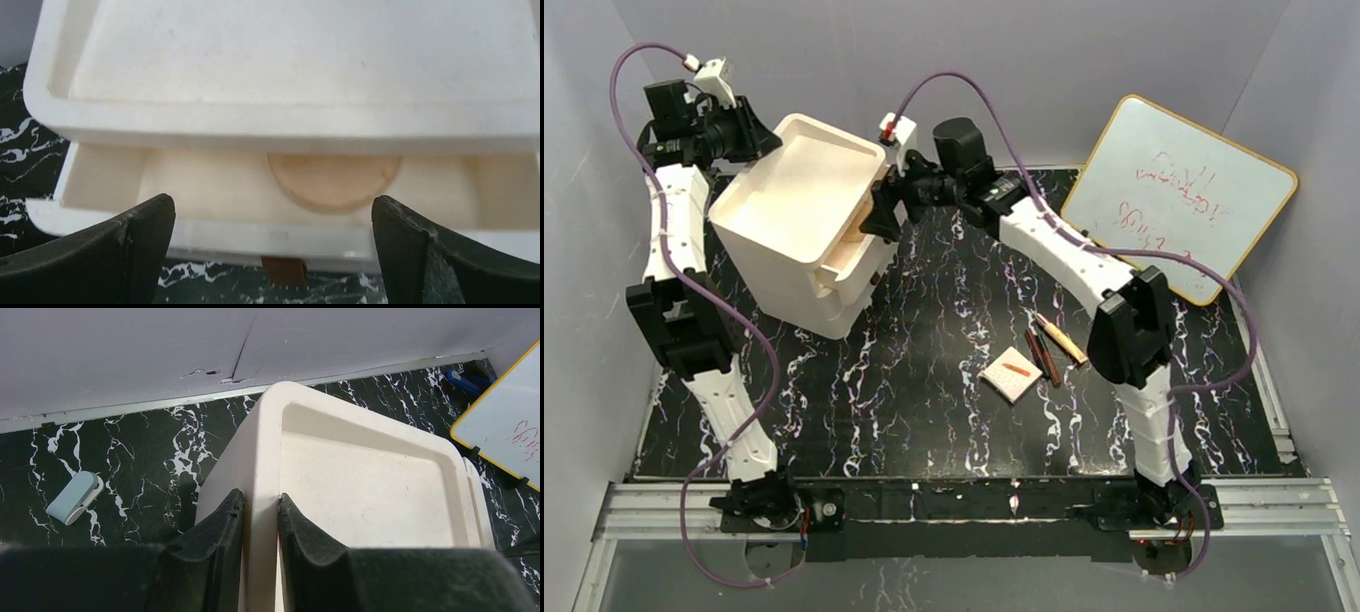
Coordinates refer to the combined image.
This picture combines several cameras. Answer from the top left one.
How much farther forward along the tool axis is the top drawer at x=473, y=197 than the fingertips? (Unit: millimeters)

Approx. 38 mm.

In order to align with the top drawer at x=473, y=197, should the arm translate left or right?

Right.

